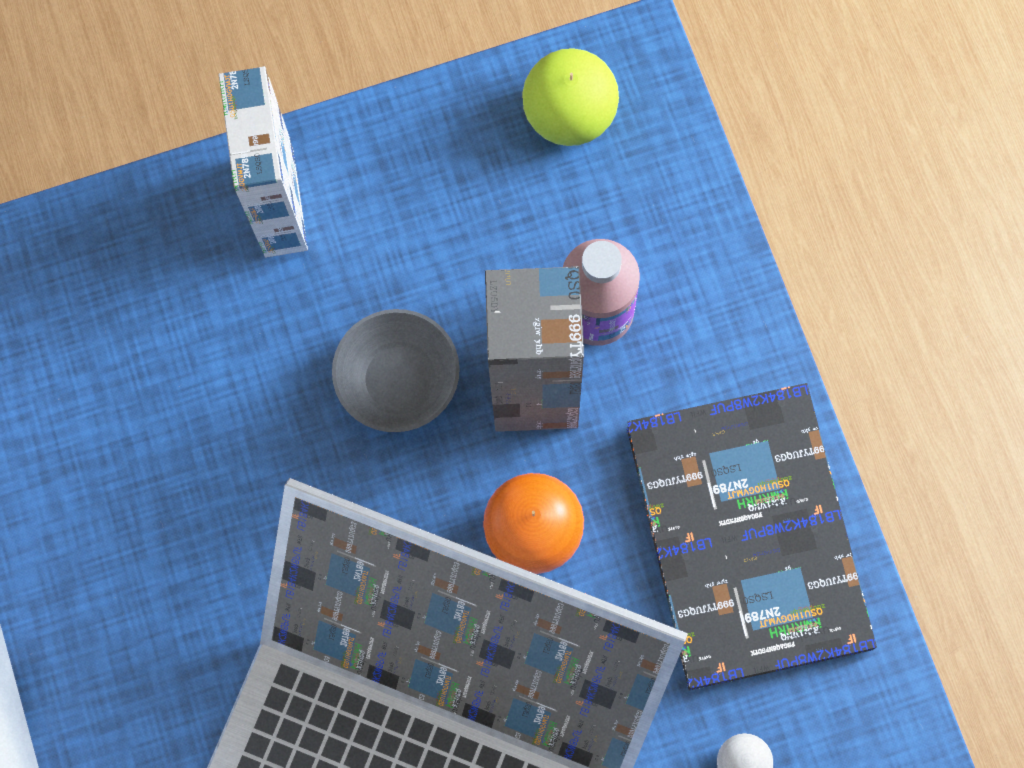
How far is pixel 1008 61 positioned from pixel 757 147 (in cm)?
32.7

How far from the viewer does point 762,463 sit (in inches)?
59.37

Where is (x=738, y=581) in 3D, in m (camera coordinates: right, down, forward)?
(0.178, 0.155, 1.484)

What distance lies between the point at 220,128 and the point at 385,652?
3.342 feet

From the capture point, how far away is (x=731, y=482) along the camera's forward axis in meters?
1.505

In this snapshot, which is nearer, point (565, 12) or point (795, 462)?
point (795, 462)

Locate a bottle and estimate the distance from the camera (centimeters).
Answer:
[605, 289], 145.2 centimeters

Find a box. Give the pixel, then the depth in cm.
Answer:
[534, 347], 133.0 cm

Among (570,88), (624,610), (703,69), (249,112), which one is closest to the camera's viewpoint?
(624,610)

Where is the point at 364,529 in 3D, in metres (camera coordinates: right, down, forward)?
(-0.106, 0.105, 1.360)

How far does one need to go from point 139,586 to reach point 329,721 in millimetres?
191

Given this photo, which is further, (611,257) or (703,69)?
(703,69)

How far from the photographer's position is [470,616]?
54.44 inches

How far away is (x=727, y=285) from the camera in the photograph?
1.568m

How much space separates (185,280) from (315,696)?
1.202ft

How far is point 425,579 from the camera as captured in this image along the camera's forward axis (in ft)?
4.504

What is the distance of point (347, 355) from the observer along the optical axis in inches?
60.52

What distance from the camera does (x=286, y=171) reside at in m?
1.486

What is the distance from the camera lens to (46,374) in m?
1.558
